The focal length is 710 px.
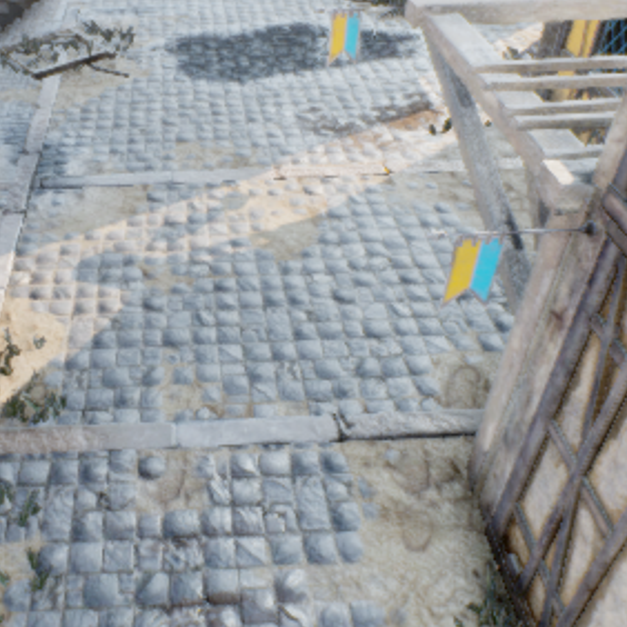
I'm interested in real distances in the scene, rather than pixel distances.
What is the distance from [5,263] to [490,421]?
17.1 ft

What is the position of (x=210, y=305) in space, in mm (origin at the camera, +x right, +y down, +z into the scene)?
(-1119, -102, 7427)

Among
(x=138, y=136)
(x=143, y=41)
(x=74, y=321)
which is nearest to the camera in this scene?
(x=74, y=321)

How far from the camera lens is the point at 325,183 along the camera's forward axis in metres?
9.27

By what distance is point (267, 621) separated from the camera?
5.22 metres

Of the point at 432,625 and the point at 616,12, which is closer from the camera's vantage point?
the point at 432,625

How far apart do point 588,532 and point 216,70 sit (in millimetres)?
9385

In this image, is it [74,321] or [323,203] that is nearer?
[74,321]

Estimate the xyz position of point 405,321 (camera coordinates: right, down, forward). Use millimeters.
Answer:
(857, 35, 7531)

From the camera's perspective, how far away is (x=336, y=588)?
546cm

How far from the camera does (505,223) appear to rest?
5.42 meters

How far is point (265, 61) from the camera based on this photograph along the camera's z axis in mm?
11950

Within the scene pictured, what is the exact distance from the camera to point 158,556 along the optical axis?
5436 millimetres

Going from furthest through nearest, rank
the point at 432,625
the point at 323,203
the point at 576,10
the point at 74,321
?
the point at 323,203 > the point at 74,321 > the point at 576,10 > the point at 432,625

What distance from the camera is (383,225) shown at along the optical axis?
8691 millimetres

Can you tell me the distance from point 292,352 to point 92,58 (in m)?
7.36

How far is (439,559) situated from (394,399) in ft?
4.86

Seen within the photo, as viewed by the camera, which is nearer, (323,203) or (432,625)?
(432,625)

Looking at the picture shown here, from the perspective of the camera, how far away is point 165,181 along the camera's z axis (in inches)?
356

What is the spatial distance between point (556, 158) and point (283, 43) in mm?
9310

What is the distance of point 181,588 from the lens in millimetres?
5298

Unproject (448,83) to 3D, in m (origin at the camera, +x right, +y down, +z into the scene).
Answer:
(1.07, -1.92, 6.00)

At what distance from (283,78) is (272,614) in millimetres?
8596
